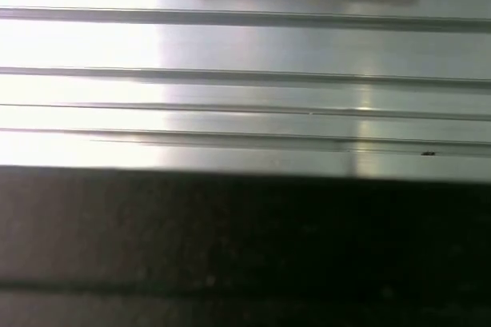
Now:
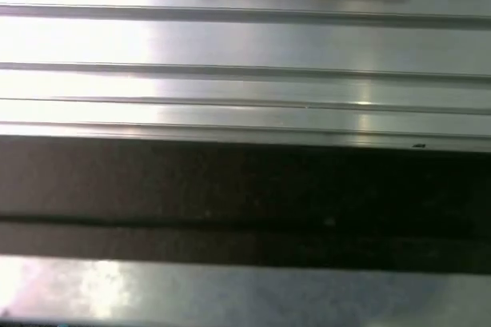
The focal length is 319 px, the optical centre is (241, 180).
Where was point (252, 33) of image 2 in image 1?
[254, 37]
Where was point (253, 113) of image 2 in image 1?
[255, 119]
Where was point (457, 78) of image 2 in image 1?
[463, 83]
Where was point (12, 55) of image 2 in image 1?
[13, 60]
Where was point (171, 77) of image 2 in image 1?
[172, 81]
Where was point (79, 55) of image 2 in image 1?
[80, 60]
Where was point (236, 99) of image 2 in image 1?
[238, 104]
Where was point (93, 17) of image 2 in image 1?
[93, 22]
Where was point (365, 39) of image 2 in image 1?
[370, 43]
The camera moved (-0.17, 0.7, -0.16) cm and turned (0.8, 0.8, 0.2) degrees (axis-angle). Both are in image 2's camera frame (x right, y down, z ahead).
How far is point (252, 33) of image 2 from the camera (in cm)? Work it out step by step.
Same point in image 1: (254, 37)
Lens distortion: small
Without the rotation = (254, 37) rotated by (-0.8, -0.8, -0.2) degrees = (249, 42)
Shift in y = 42 − 33 = 9 px, too small to triangulate
Depth ≈ 20.9 cm
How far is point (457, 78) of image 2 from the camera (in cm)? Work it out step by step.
Same point in image 1: (463, 83)
Lens distortion: small
Without the rotation = (463, 83) rotated by (-0.8, -0.8, -0.2) degrees = (455, 88)
Shift in y = 88 − 78 = 10 px
Pixels from centre = 88 − 180 = -92 px
Depth = (focal length × move down − pixels from centre × move ahead) / shift = (319 × 0.7 − (-92) × (-0.16)) / 10 = (223.3 − 14.72) / 10 = 208.58 / 10 = 20.9 cm
